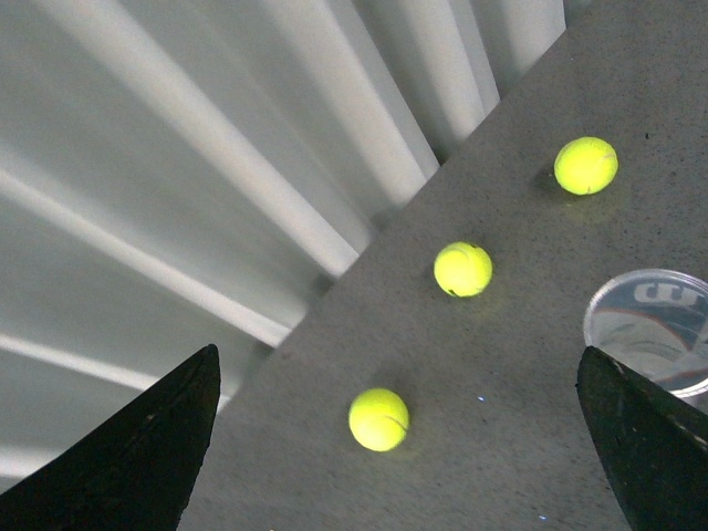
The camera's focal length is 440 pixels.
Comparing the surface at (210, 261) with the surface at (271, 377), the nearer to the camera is the surface at (210, 261).
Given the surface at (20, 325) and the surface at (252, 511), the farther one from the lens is the surface at (252, 511).
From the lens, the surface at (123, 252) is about 47.2 centimetres away.
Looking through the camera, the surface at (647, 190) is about 50.7 centimetres away.
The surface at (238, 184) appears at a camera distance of 51.8 centimetres.
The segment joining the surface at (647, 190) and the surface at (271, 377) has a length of 54.6 centimetres.
